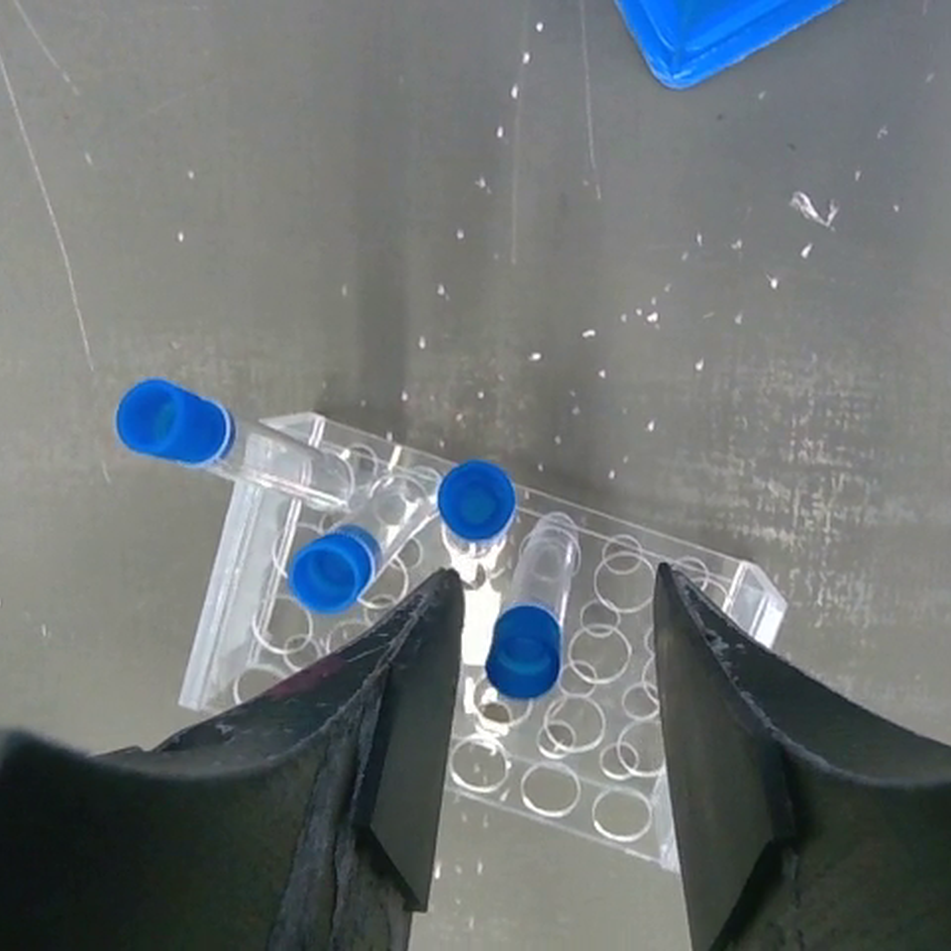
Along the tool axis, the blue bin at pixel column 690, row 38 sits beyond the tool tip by 111 mm.
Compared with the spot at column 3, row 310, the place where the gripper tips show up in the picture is lower.
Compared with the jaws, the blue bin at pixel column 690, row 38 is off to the right.
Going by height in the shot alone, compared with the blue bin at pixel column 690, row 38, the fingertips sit lower.
